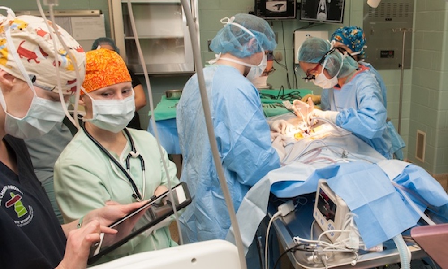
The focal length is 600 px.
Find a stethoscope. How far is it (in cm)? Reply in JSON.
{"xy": [128, 158], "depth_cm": 168.0}
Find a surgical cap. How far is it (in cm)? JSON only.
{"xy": [242, 37], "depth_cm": 210.3}
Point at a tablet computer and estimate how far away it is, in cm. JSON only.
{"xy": [131, 219], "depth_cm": 146.9}
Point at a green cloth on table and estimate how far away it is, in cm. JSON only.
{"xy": [265, 97], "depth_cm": 320.5}
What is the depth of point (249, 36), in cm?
210.3
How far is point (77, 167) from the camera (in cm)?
159.4
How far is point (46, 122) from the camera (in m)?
1.444
